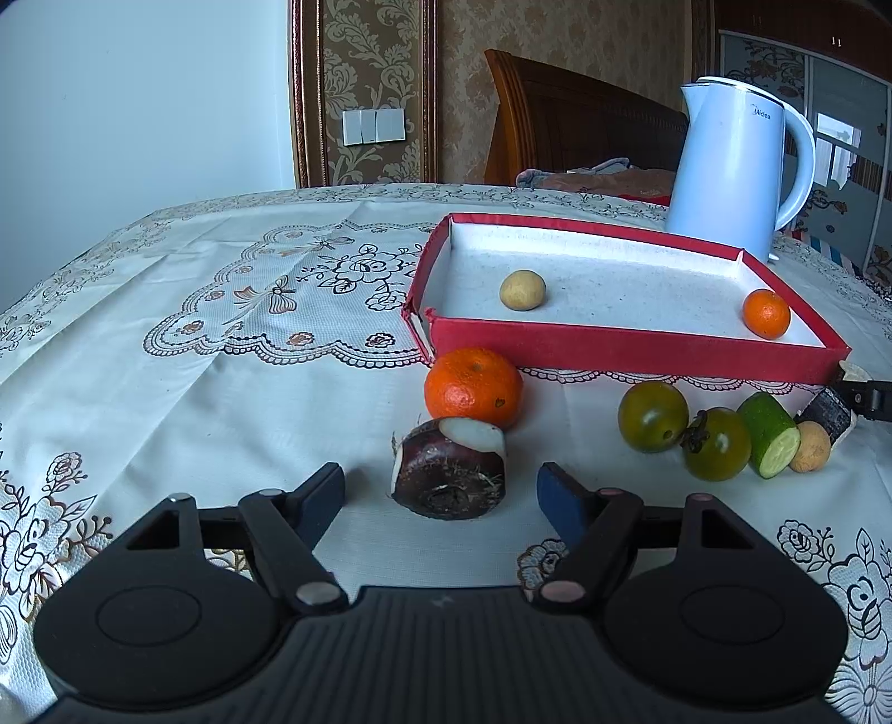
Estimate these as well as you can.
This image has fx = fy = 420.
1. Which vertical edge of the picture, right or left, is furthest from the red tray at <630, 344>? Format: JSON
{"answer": "left"}
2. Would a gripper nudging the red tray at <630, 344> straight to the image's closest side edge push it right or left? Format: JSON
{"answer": "right"}
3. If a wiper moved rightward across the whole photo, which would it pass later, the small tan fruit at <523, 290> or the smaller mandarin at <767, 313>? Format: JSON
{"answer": "the smaller mandarin"}
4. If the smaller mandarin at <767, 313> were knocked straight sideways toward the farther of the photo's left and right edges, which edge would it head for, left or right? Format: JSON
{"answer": "left"}
